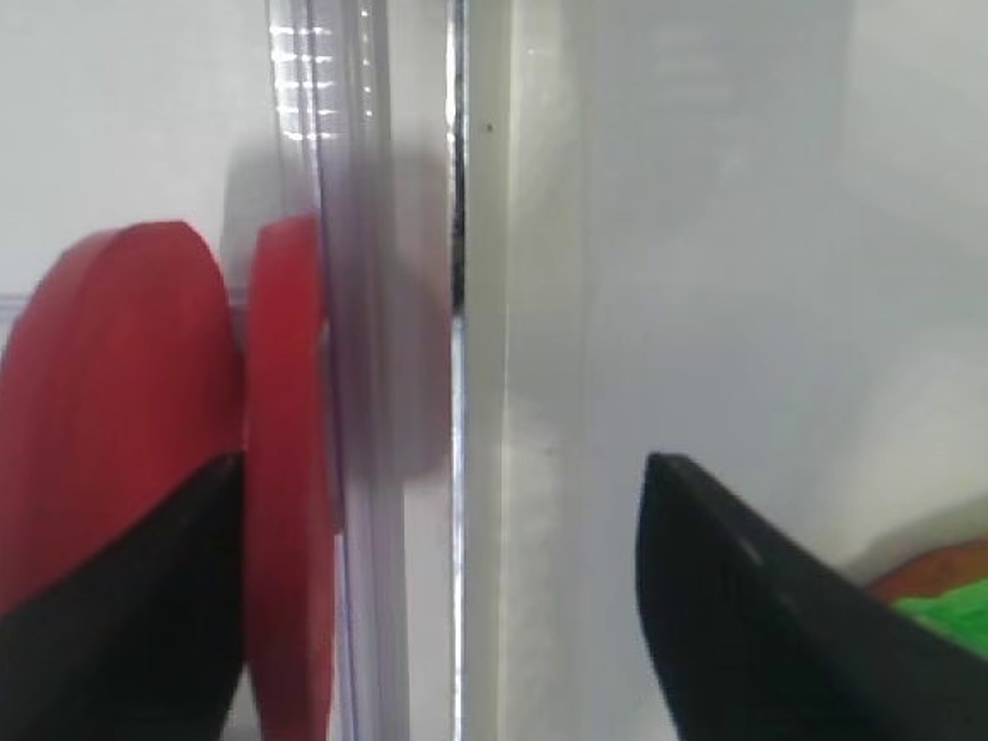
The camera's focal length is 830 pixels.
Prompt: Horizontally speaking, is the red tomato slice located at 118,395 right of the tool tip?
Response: no

